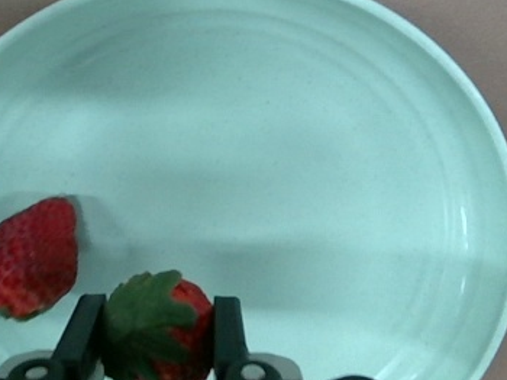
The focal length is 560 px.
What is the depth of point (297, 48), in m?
0.17
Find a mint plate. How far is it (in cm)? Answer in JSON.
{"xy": [364, 141], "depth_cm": 18.4}
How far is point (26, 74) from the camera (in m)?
0.16
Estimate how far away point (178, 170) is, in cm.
18.6
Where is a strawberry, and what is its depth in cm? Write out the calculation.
Location: (155, 334)
Edge pixels: (103, 333), (212, 333)
Span in the image = 212 - 103 = 109 px
Real span: about 2.7 cm
Distance from the camera = focal length * real span / span in the image = 560 * 2.7 / 109 = 13.9 cm
